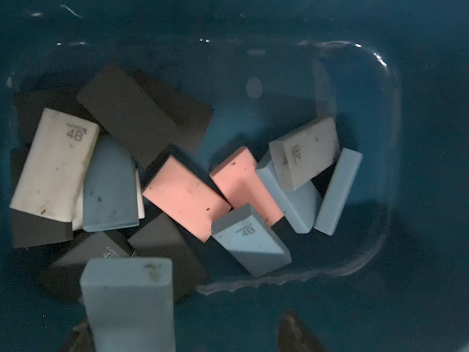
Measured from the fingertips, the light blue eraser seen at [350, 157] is eleven centimetres away.
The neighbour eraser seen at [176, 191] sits seven centimetres from the gripper's fingertips.
